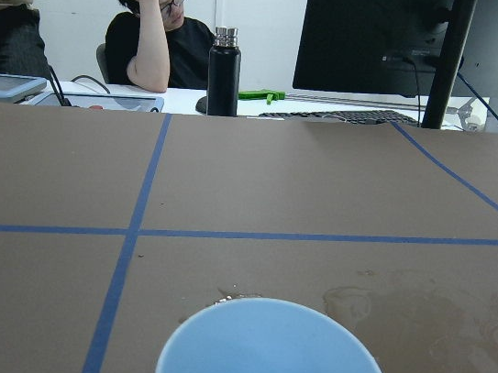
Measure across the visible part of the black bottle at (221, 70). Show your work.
Actual size ~ 6.7 cm
Edge pixels: (208, 70), (238, 72)
Size in pixels = sqrt((238 - 208)**2 + (72 - 70)**2) = 30 px
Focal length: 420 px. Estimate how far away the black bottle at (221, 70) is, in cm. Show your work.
Distance from the camera = focal length * actual size / size in pixels = 420 * 6.7 / 30 = 93.8 cm
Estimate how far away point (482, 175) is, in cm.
57.9
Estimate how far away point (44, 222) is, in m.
0.378
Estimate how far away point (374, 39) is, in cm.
81.0
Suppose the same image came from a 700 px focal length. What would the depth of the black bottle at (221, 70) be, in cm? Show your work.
Distance from the camera = focal length * actual size / size in pixels = 700 * 6.7 / 30 = 156.3 cm
